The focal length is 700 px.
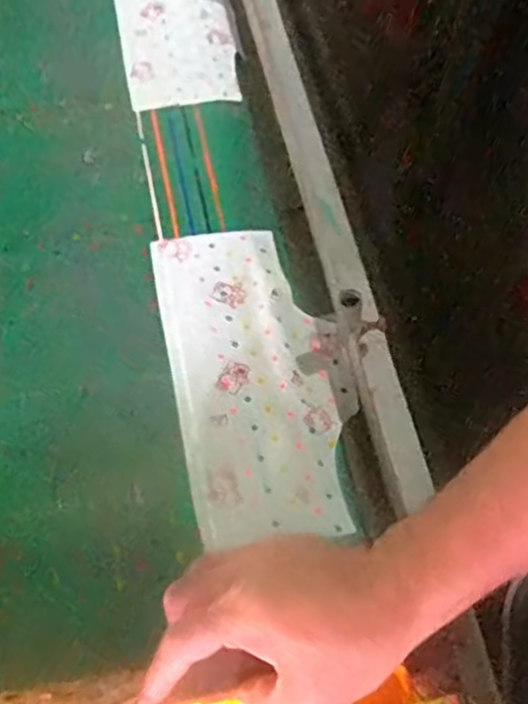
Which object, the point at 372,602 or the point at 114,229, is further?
the point at 114,229

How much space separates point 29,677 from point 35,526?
0.121 metres

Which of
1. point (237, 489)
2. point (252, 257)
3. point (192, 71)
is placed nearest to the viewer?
point (237, 489)

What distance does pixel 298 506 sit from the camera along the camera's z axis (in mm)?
556

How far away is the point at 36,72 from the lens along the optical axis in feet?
2.803

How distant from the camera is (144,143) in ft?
2.605

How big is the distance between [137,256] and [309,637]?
0.461 m

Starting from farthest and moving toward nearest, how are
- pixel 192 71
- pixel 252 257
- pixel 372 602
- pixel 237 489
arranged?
pixel 192 71
pixel 252 257
pixel 237 489
pixel 372 602

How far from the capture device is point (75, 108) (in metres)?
0.825

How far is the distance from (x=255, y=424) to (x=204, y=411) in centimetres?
4.6

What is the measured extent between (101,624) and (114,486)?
4.48 inches

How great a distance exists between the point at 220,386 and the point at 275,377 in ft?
0.163

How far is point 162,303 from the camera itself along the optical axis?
2.205ft

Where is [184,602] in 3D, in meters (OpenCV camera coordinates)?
(-0.043, 0.136, 0.363)

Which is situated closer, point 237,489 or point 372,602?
point 372,602

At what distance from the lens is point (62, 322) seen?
0.661 m

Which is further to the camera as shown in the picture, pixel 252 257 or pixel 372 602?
pixel 252 257

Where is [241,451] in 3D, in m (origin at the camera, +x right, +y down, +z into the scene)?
(-0.019, 0.085, 0.581)

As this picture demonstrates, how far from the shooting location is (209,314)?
2.173 ft

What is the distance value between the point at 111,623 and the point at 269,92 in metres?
0.597

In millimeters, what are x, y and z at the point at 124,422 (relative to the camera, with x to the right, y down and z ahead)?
(-120, 63, 599)

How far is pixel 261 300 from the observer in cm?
66.4

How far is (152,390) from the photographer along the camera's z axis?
617mm
